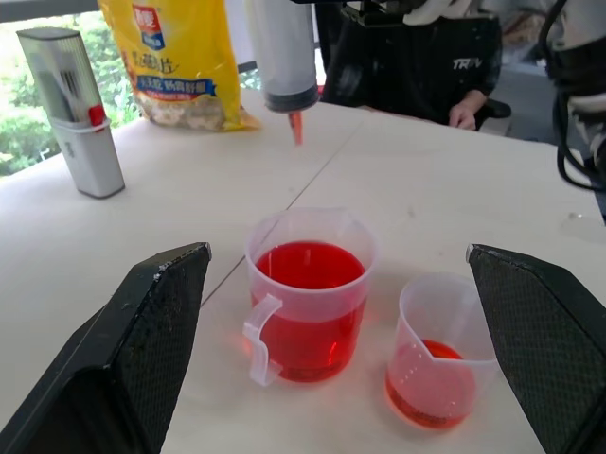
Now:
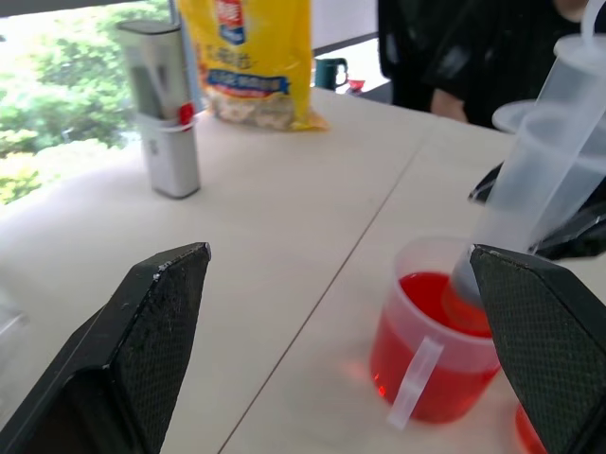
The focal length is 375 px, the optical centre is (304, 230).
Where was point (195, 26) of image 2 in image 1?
[119, 35]
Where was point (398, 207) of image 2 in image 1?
[315, 195]
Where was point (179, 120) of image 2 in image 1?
[90, 121]
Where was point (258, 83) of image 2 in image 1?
[183, 87]
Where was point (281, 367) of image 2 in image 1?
hidden
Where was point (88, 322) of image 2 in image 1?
on the gripper
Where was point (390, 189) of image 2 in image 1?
[310, 179]
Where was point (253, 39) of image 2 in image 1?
[171, 43]
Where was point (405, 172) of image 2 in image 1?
[329, 163]
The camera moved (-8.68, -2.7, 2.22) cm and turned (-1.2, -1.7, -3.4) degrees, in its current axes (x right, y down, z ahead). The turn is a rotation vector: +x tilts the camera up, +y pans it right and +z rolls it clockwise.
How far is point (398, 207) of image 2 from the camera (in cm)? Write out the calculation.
In image 1: (315, 195)
Lens distortion: small
Without the rotation = (315, 195) rotated by (1.2, 1.7, 3.4) degrees = (328, 188)
Parallax in x = 328 - 398 = -70 px
Pixels from centre = 328 - 304 = 24 px
Depth = (focal length × move right - pixels from centre × move ahead) / parallax = (375 × (-8.68) - 24 × 2.22) / (-70) = (-3255 - 53.28) / (-70) = -3308.28 / (-70) = 47.3 cm
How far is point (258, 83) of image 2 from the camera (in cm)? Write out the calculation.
In image 1: (183, 87)
Lens distortion: small
Without the rotation = (183, 87) rotated by (1.2, 1.7, 3.4) degrees = (203, 73)
Parallax in x = 203 - 258 = -55 px
Pixels from centre = 203 - 304 = -101 px
Depth = (focal length × move right - pixels from centre × move ahead) / parallax = (375 × (-8.68) - (-101) × 2.22) / (-55) = (-3255 - (-224.22)) / (-55) = -3030.78 / (-55) = 55.1 cm
